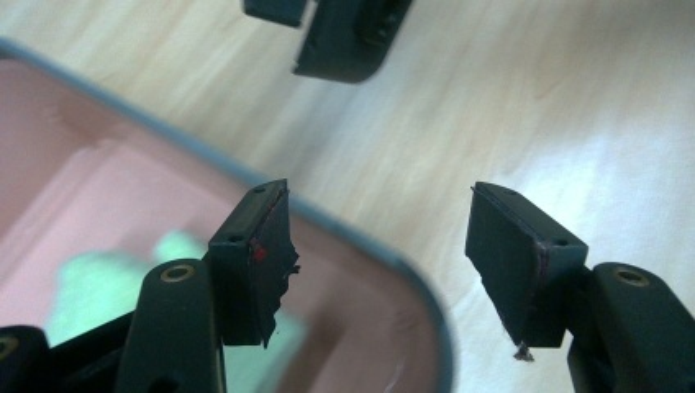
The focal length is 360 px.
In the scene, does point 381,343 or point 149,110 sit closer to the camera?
point 381,343

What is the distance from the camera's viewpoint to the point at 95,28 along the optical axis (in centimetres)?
27.7

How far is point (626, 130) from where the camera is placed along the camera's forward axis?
8.68 inches

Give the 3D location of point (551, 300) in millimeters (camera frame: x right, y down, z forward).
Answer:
(41, 21, 71)

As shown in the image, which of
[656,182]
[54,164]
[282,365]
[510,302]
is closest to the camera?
[510,302]

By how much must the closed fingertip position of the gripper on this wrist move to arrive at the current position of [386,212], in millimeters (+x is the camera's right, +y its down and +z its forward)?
(14, 2, 102)

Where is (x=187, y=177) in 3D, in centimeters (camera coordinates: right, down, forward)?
(-10.4, -1.3, 23.0)

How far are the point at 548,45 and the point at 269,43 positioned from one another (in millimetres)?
196

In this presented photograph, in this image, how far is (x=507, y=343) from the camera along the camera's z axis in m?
0.19

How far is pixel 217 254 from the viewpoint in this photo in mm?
71

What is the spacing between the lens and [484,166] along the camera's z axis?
0.22 m

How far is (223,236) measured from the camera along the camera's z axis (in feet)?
0.24

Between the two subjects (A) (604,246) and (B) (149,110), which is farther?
(B) (149,110)

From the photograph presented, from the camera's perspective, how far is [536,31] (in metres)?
0.25

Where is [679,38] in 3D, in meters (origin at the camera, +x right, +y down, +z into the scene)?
(0.221, -0.106, 0.237)

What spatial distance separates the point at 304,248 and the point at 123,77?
7.48 inches

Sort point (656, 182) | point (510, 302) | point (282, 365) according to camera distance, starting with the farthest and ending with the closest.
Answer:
point (656, 182) → point (282, 365) → point (510, 302)

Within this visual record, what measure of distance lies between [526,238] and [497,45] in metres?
0.22

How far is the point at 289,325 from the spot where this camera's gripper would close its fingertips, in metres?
0.10

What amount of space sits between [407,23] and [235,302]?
0.799 feet

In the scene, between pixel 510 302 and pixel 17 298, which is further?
pixel 17 298

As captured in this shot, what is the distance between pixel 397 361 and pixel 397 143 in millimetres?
128

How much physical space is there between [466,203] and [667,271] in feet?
0.37

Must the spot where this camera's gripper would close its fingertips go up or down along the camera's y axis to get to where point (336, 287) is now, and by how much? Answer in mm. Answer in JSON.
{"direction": "down", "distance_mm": 43}

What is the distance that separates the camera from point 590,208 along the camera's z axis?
20.7cm

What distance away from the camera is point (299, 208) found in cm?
12.8

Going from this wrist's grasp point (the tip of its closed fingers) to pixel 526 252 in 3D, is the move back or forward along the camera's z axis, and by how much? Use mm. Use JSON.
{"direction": "back", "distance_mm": 41}
